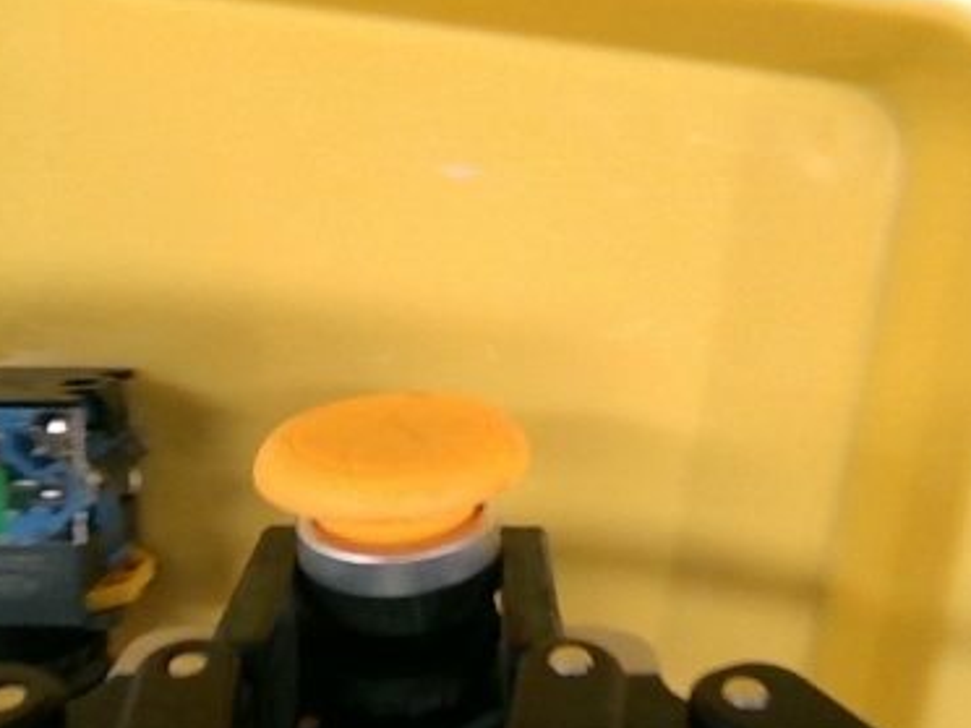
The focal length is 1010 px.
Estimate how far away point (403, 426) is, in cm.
14.6
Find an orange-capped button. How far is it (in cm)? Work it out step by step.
Pixel: (387, 465)
Edge pixels: (254, 470), (525, 470)
Size in the image = 525 - 254 = 271 px
Physical size ≈ 3.7 cm
Distance = focal length · physical size / size in the image = 1010 · 3.7 / 271 = 13.8 cm
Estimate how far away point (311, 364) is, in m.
0.197
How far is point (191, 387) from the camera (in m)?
0.198
